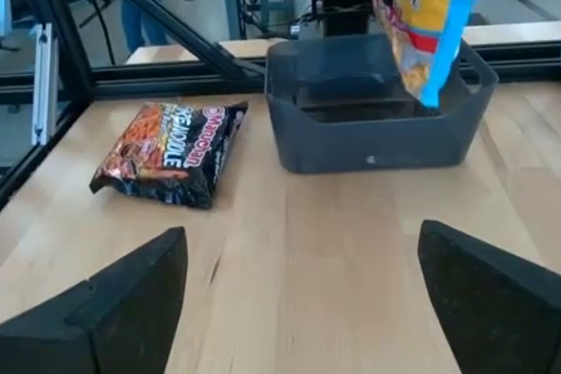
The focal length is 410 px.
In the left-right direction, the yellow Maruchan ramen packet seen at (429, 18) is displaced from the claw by 10 centimeters right.
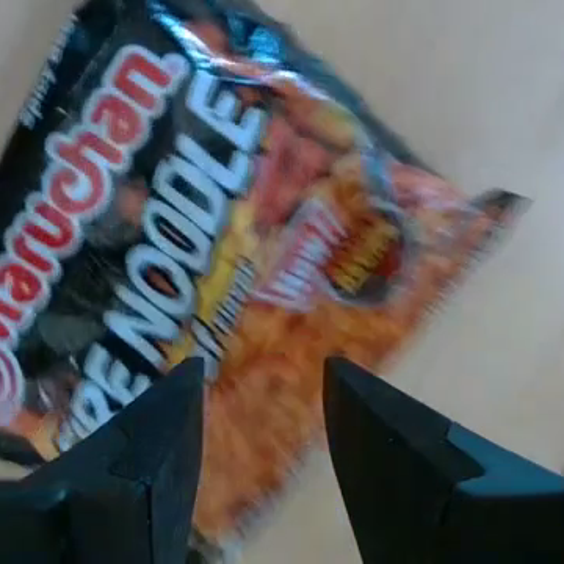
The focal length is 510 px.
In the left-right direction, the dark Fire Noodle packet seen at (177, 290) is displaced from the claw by 2 centimeters left.
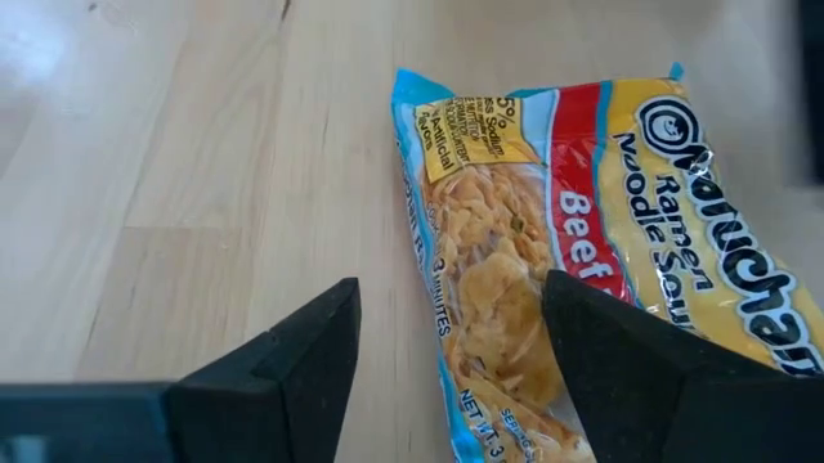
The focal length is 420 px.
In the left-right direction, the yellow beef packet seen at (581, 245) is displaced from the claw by 4 centimeters right.
